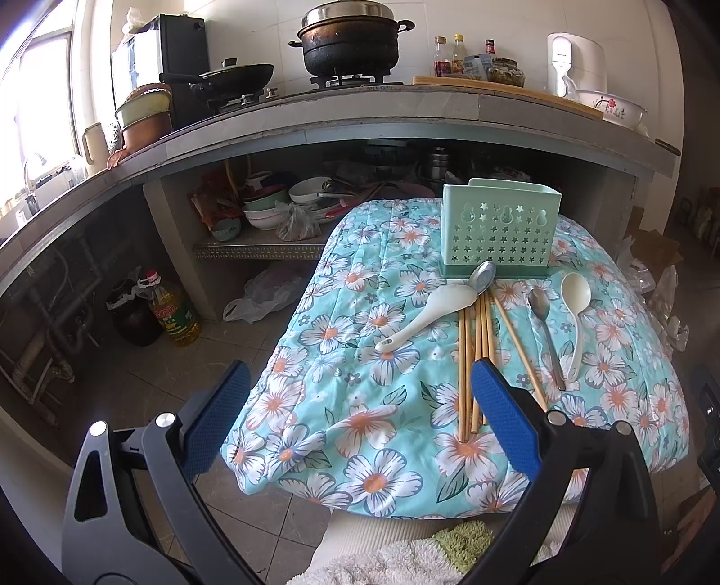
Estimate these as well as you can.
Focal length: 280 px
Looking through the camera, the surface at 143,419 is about 68.5 centimeters away.
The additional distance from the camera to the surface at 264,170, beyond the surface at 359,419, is 93.0 centimeters.
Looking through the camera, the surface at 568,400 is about 21.9 centimeters away.
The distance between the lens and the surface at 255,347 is 96.4 centimeters.
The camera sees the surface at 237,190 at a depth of 106.8 centimeters.
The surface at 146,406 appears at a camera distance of 73.0 centimeters.
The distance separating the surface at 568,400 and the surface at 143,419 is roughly 118.2 centimeters.
